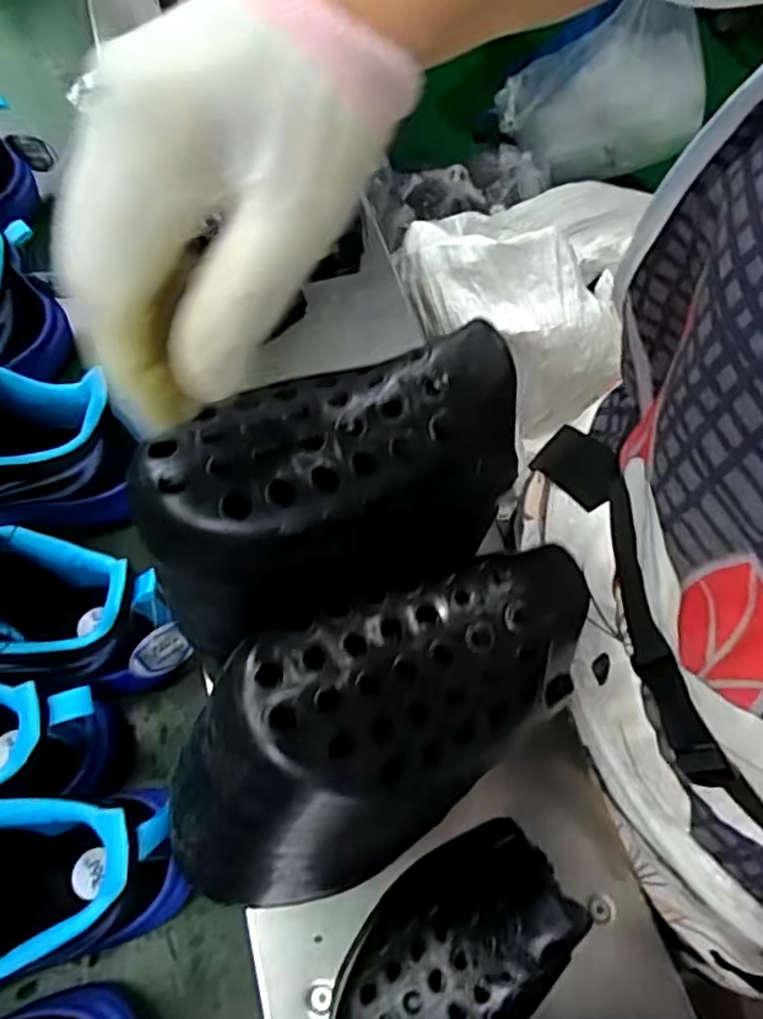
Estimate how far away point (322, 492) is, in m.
0.227
